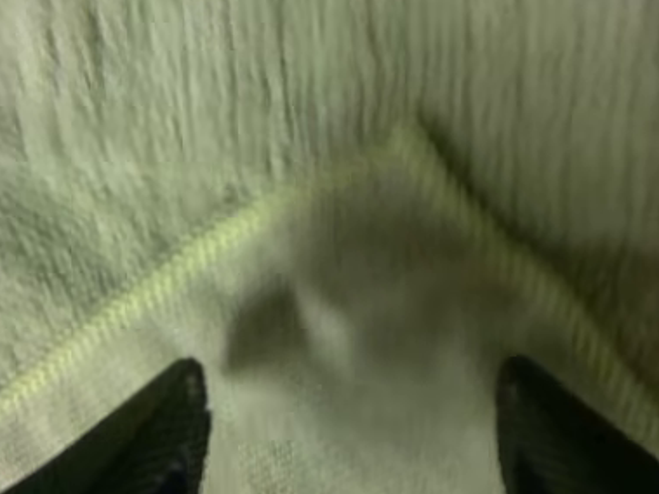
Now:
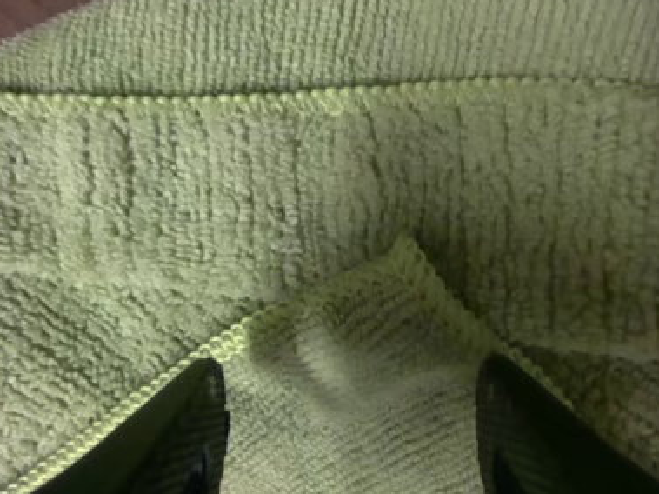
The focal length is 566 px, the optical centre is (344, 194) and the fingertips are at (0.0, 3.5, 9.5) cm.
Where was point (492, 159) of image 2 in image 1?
[503, 15]
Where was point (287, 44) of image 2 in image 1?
out of view
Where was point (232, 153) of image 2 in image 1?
[209, 17]
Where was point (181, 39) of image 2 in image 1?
out of view
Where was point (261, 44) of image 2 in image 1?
out of view
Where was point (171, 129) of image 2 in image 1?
out of view
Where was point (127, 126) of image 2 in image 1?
out of view
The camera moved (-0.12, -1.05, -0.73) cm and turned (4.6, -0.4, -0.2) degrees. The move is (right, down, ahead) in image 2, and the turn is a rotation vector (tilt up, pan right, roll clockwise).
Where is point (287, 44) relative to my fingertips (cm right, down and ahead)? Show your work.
In image 1: out of view, so can't triangulate
Depth ≈ 9.5 cm
Right of the camera = (x - centre x) · depth / focal length = (287 - 344) · 9.5 / 566 = -1.0 cm
Down from the camera = (y - centre y) · depth / focal length = (44 - 194) · 9.5 / 566 = -2.5 cm
Offset = (right, down, depth) - fingertips = (-1.0, -2.5, 9.5) - (0.0, 3.5, 9.5) = (-1.0, -6.0, 0.0) cm
Is that point where the fingertips would close? no
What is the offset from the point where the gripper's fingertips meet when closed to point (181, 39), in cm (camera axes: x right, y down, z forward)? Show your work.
In image 1: out of view, so can't triangulate
Depth ≈ 9.9 cm
Right of the camera = (x - centre x) · depth / focal length = (181 - 344) · 9.9 / 566 = -2.9 cm
Down from the camera = (y - centre y) · depth / focal length = (39 - 194) · 9.9 / 566 = -2.7 cm
Offset = (right, down, depth) - fingertips = (-2.9, -2.7, 9.9) - (0.0, 3.5, 9.5) = (-2.9, -6.2, 0.4) cm
Is that point where the fingertips would close? no
